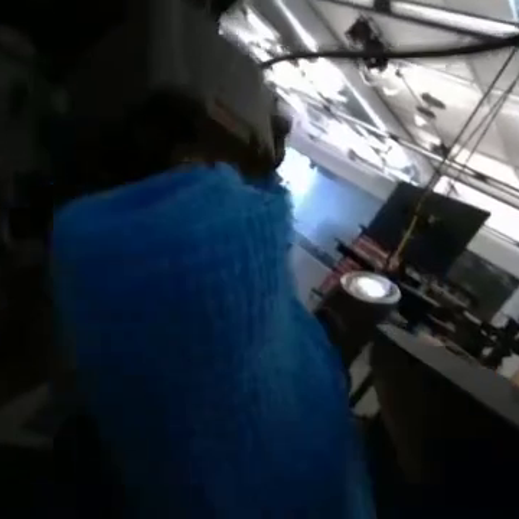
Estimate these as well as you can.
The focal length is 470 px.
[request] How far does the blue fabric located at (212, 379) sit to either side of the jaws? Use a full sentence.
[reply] Centering the tool tip on the blue fabric located at (212, 379) calls for a sideways translation of 1 cm to the left.
